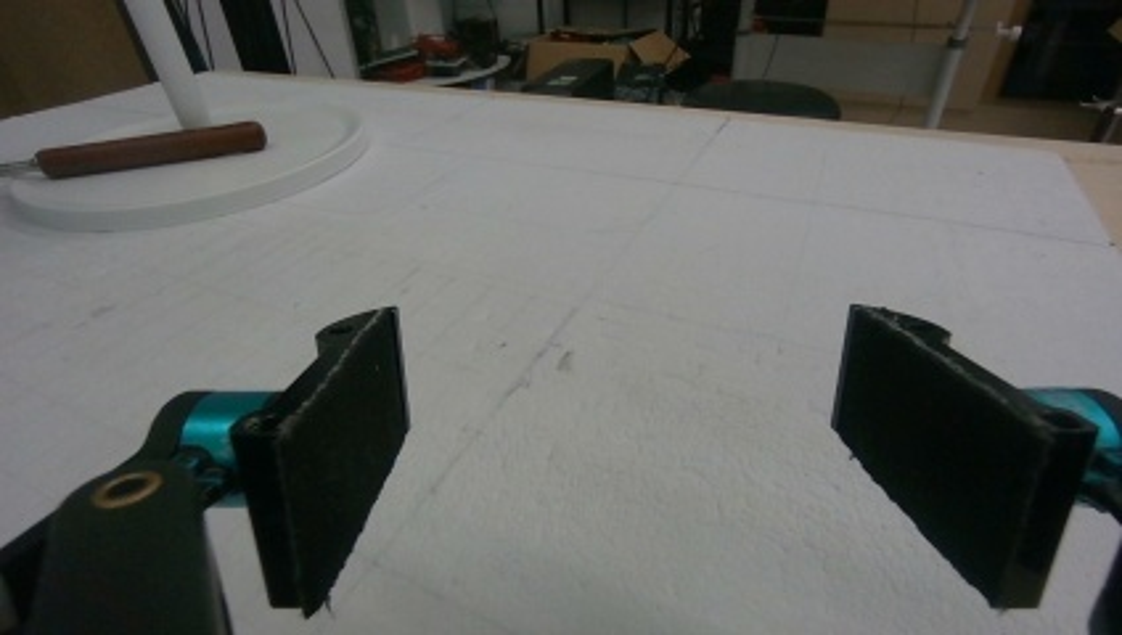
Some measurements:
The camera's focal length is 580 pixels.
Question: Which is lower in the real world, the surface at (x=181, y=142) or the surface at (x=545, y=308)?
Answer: The surface at (x=545, y=308)

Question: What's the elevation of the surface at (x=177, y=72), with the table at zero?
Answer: ~5.8 cm

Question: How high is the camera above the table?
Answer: ~12.9 cm

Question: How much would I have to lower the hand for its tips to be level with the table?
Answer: ~5.8 cm

